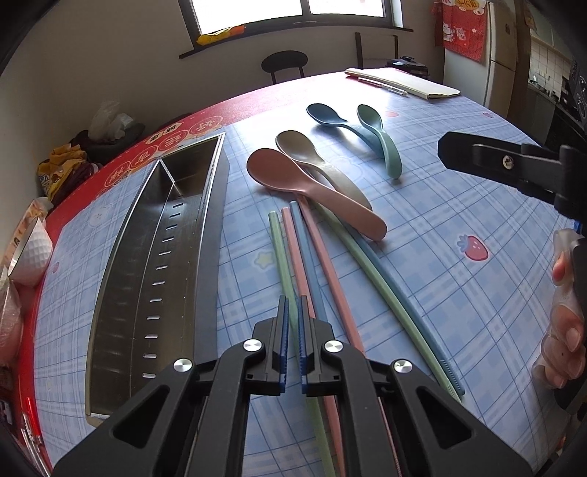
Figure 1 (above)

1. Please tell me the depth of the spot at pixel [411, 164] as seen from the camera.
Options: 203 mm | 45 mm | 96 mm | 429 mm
203 mm
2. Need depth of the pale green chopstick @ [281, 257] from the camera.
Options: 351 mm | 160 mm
160 mm
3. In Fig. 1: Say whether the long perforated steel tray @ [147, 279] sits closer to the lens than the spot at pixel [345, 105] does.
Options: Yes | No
Yes
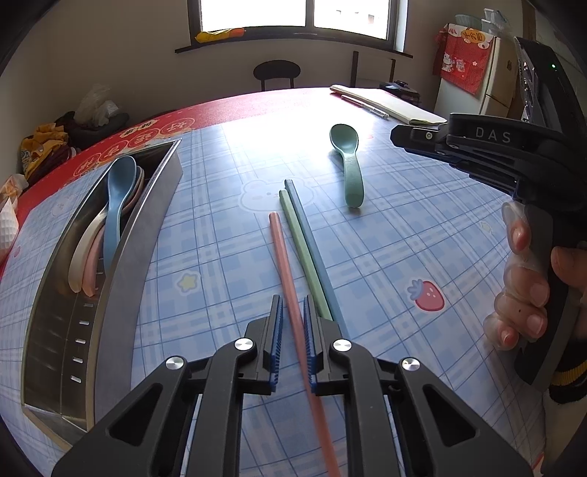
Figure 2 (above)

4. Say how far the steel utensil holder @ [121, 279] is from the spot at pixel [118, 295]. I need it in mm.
10 mm
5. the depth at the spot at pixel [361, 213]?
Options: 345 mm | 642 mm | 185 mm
185 mm
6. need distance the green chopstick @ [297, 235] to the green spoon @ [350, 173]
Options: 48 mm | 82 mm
82 mm
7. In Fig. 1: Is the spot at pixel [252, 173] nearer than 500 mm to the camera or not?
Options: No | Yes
Yes
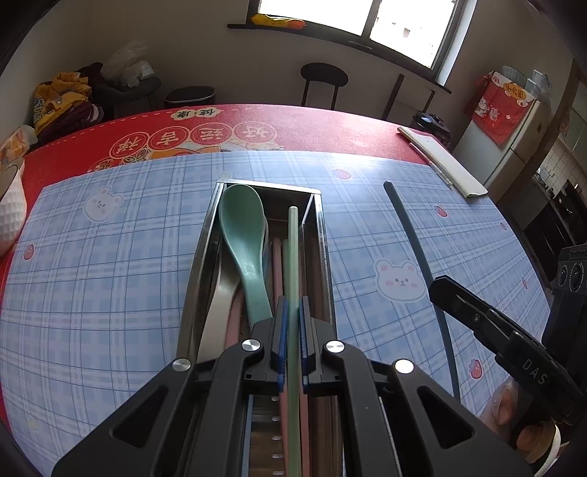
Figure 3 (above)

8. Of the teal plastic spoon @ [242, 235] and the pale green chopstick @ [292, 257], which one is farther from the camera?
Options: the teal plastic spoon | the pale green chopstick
the teal plastic spoon
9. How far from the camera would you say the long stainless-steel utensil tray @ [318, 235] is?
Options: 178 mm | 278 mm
178 mm
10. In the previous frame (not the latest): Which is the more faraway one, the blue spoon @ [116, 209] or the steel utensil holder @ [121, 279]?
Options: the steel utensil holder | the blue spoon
the blue spoon
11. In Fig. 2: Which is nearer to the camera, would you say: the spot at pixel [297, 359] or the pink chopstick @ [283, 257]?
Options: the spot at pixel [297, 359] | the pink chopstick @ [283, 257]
the spot at pixel [297, 359]
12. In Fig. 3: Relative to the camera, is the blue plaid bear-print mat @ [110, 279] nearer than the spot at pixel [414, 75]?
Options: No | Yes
Yes
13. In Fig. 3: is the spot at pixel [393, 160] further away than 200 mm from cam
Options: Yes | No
Yes
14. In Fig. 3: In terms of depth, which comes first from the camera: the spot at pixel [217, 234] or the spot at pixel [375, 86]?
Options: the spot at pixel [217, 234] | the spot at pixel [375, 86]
the spot at pixel [217, 234]
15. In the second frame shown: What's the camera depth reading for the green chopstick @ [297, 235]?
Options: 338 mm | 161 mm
161 mm
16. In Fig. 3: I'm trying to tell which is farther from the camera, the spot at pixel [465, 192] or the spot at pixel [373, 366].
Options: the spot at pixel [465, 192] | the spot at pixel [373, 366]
the spot at pixel [465, 192]
